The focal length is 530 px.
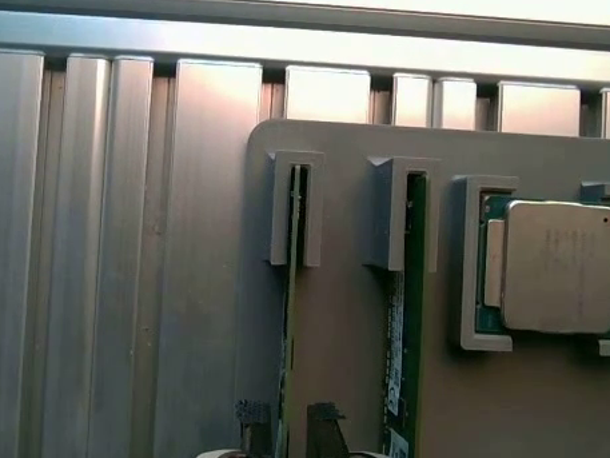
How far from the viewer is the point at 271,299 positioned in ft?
0.613

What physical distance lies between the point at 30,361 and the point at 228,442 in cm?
7.7

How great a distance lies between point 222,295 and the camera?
0.186 m

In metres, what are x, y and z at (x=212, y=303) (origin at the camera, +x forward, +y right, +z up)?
(0.186, -0.033, -0.026)

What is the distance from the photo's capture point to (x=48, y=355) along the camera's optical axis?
0.597ft

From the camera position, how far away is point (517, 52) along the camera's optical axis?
0.202m

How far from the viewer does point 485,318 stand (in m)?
0.181

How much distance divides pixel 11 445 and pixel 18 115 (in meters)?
0.118

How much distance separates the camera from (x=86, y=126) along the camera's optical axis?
0.604 feet

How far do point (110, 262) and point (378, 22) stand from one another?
133mm

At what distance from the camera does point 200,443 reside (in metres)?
0.185

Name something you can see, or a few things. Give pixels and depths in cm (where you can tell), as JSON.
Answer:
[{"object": "holder plate", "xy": [345, 395], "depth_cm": 18.5}, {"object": "ram", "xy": [294, 273]}, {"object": "processor", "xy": [561, 267], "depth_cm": 17.9}]

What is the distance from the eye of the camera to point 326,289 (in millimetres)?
185

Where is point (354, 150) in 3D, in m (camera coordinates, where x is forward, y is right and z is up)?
(0.188, 0.017, 0.028)

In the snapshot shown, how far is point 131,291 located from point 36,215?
4.4 cm
